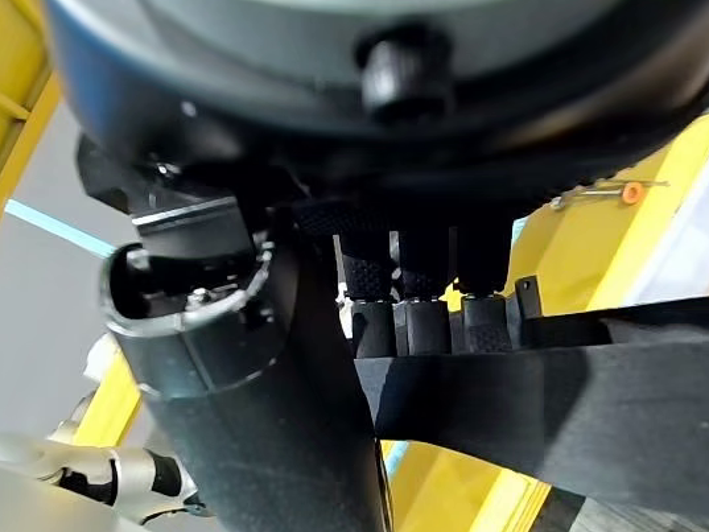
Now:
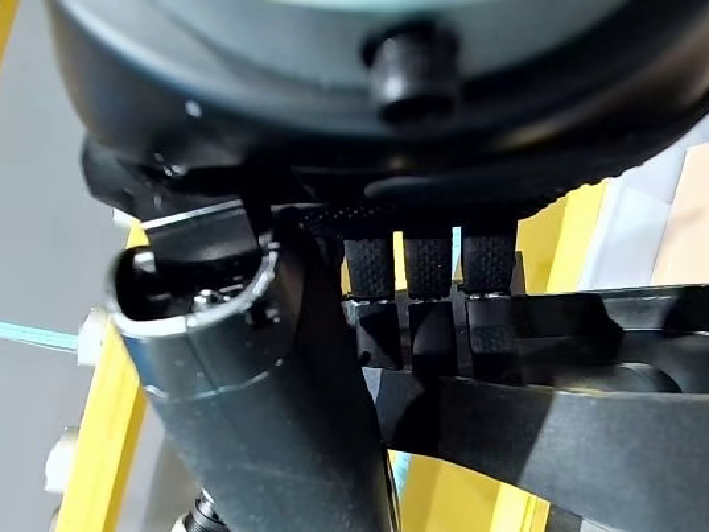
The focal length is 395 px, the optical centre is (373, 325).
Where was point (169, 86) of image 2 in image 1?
on the gripper
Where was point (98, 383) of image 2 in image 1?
hidden
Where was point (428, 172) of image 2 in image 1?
on the gripper
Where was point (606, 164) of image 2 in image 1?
on the gripper
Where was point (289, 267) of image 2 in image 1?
on the gripper
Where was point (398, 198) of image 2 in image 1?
on the gripper
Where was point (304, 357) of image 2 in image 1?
on the gripper
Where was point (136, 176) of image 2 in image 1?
on the gripper
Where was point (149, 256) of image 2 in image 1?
on the gripper
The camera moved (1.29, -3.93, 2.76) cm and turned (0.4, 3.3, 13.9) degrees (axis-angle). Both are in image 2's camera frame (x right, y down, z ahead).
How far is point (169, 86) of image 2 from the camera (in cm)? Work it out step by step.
Same point in image 1: it moves with the camera, so can't triangulate
Depth ≈ 4.9 cm
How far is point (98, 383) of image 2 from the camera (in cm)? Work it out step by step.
Same point in image 1: hidden, so can't triangulate
Depth ≈ 51.8 cm
